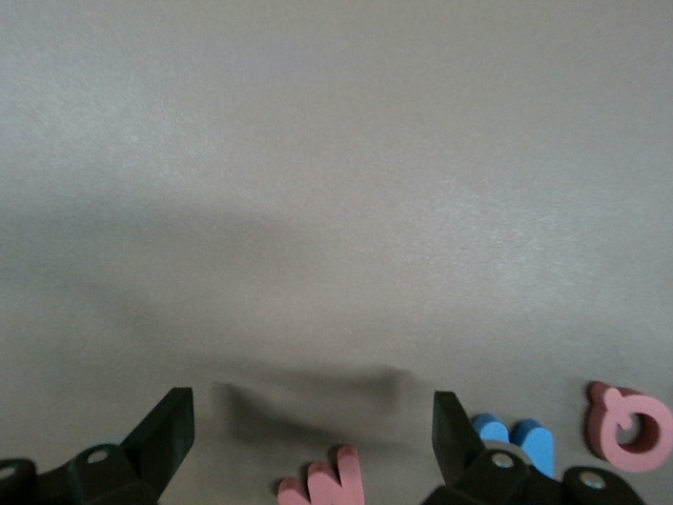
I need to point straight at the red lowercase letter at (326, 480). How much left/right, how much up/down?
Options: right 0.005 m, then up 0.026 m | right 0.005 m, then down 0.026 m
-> right 0.005 m, then down 0.026 m
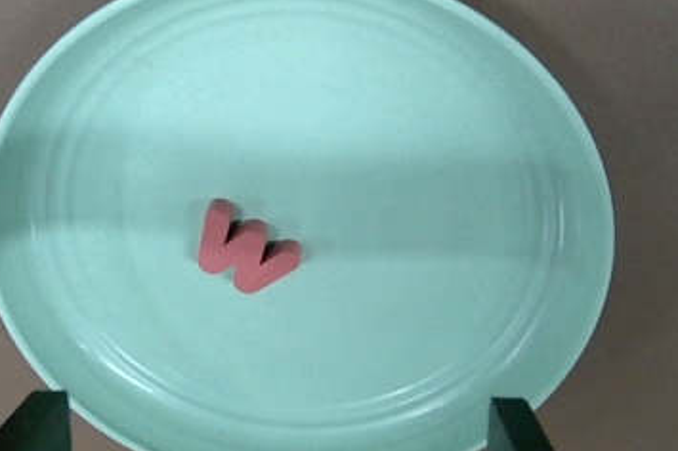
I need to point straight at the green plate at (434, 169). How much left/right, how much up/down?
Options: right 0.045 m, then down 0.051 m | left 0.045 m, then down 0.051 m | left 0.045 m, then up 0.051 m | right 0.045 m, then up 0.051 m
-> right 0.045 m, then up 0.051 m
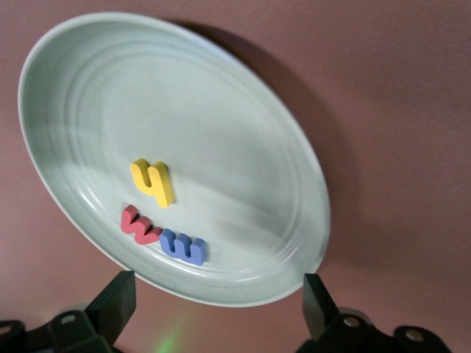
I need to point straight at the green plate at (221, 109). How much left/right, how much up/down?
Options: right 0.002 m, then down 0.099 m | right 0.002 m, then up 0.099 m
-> right 0.002 m, then up 0.099 m
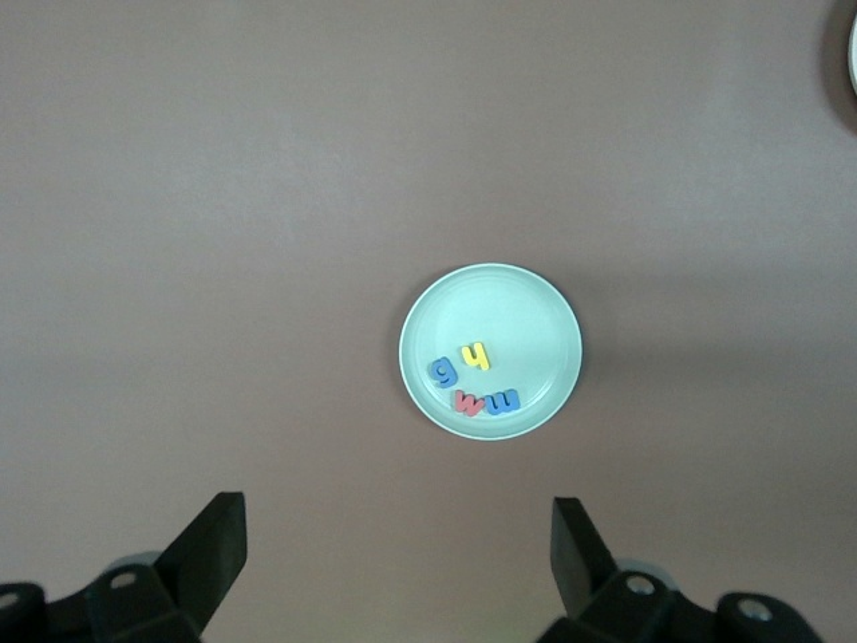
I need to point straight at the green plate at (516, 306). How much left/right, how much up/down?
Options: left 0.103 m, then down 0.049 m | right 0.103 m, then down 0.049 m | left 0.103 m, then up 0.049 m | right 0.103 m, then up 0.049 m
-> right 0.103 m, then up 0.049 m
